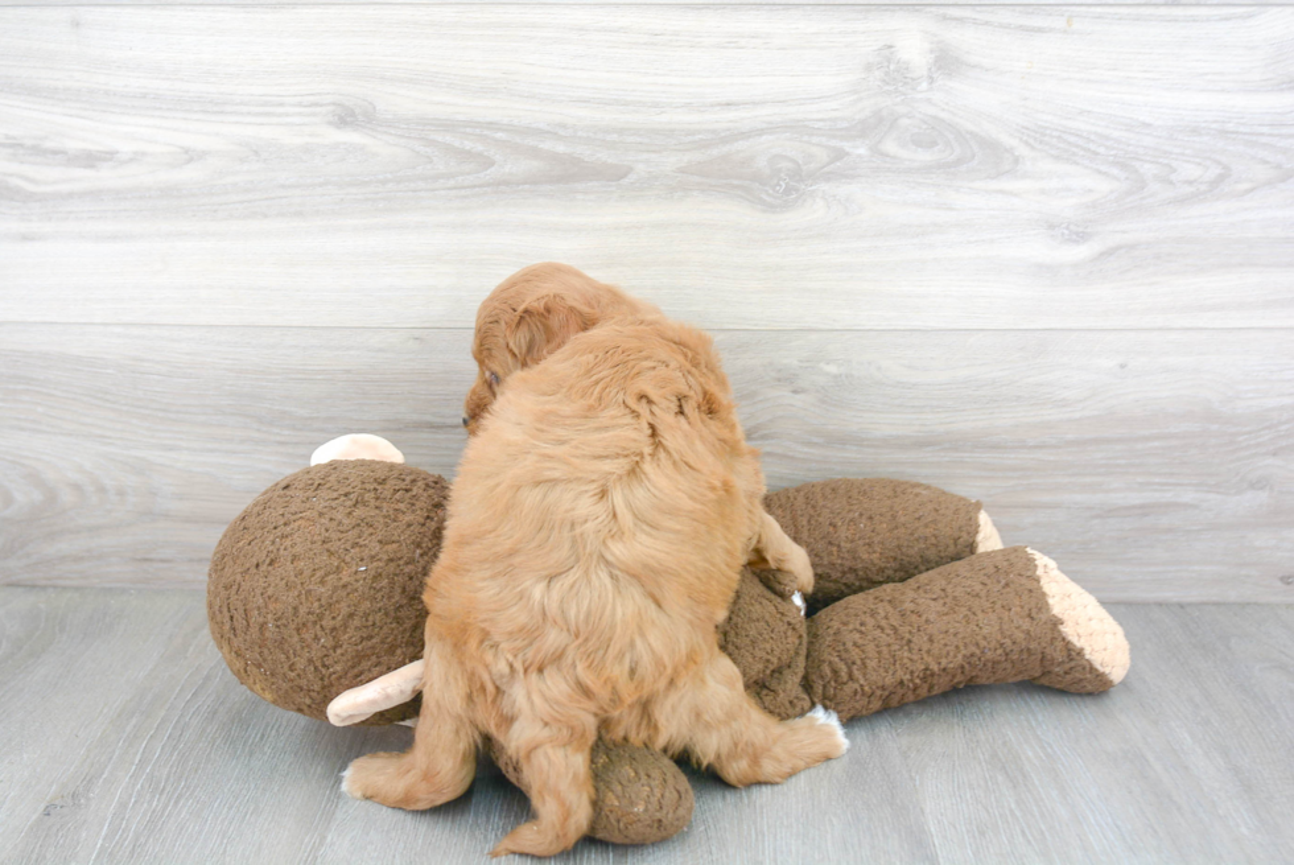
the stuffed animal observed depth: 70 centimeters
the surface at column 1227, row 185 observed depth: 77 centimeters
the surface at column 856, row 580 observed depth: 77 centimeters
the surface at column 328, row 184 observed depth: 77 centimeters
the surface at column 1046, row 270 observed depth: 79 centimeters
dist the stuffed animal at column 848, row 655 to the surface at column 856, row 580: 7 centimeters
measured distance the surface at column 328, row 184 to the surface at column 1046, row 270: 43 centimeters
